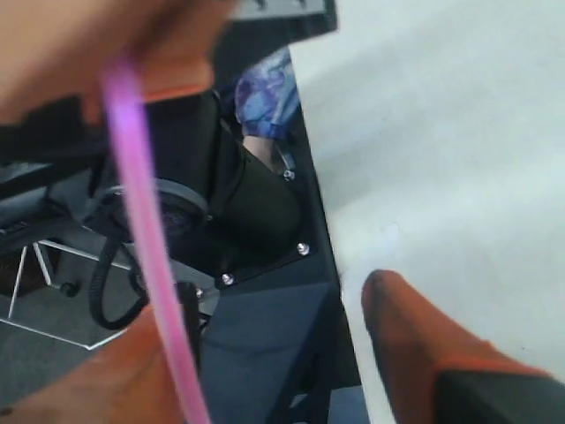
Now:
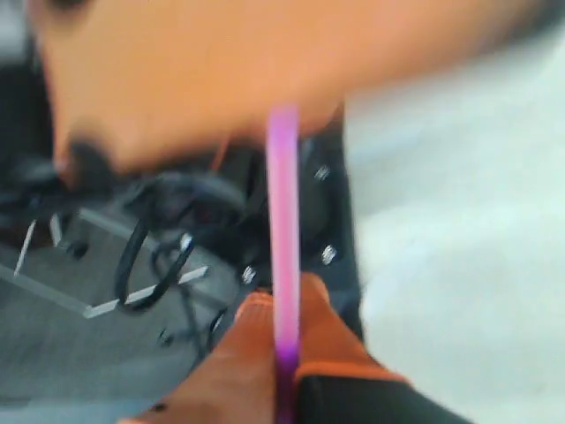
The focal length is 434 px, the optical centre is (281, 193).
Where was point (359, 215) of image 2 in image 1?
[331, 207]
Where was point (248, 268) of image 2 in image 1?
[225, 275]
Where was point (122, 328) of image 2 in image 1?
hidden
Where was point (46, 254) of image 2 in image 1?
[40, 296]
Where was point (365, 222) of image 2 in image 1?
[338, 213]
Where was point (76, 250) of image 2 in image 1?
[69, 288]
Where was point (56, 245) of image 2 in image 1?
[48, 282]
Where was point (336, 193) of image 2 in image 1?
[306, 189]
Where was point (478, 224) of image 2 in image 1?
[445, 200]
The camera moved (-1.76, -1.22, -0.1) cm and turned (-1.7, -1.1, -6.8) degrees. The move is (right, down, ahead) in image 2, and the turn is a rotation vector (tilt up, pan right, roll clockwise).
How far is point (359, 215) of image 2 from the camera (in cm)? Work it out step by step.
Same point in image 1: (331, 207)
Lens distortion: small
Corrected for the turn = (331, 207) rotated by (1.7, 1.1, 6.8) degrees = (338, 200)
Parallax in x = 338 − 359 = -21 px
Pixels from centre = 338 − 281 = 57 px
Depth = (focal length × move right − pixels from centre × move ahead) ÷ parallax = (434 × (-1.76) − 57 × (-0.1)) ÷ (-21) = (-763.84 − (-5.7)) ÷ (-21) = -758.14 ÷ (-21) = 36.1 cm
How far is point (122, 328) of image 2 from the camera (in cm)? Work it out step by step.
Same point in image 1: hidden, so can't triangulate
Depth by eye ≈ 167.4 cm
